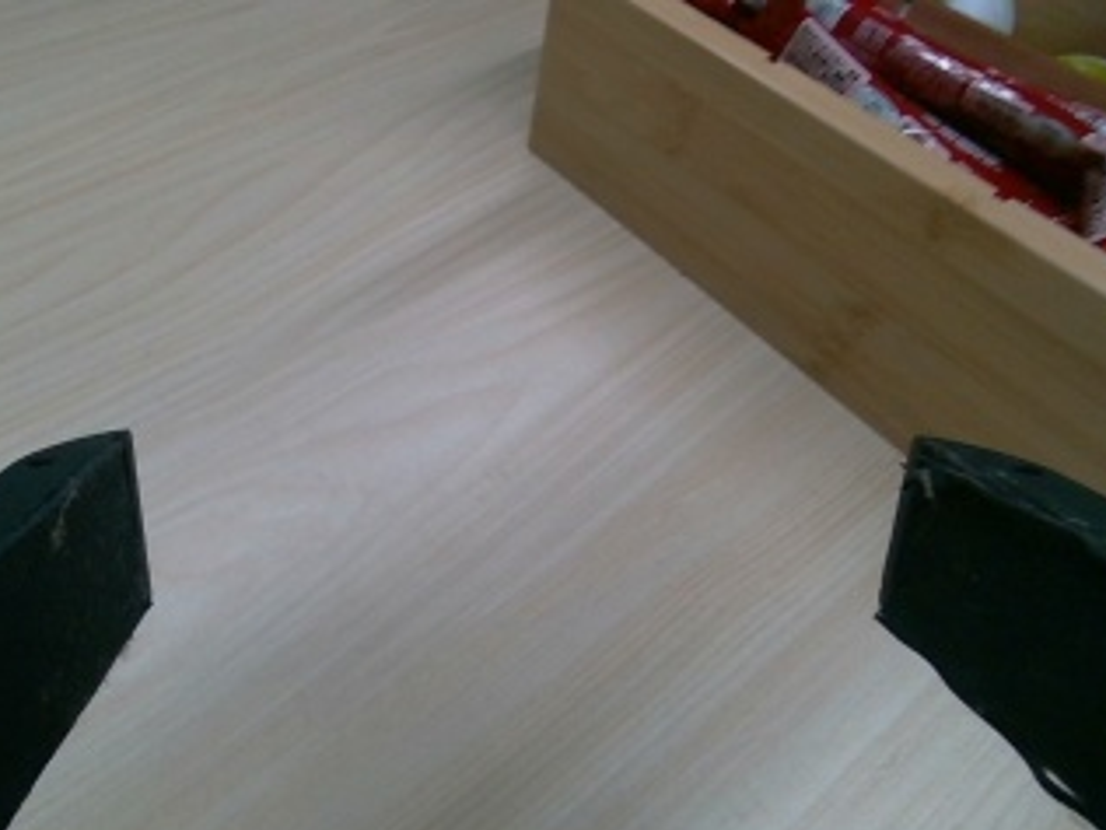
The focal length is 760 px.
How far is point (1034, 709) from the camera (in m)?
0.07
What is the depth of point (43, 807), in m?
0.17
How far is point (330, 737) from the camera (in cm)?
18.0
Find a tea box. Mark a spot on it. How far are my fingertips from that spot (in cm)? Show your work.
Where the fingertips would meet: at (509, 471), depth ~ 11.4 cm
Tea box: at (824, 264), depth ~ 21.9 cm
Ahead = object depth - fingertip depth = 21.9 - 11.4 = 10.5 cm
Right of the fingertips ~ 10.0 cm
Down from the fingertips ~ -5.3 cm
Total distance = sqrt(ahead**2 + right**2 + down**2) = sqrt(10.5**2 + 10.0**2 + (-5.3)**2) = 15.4 cm
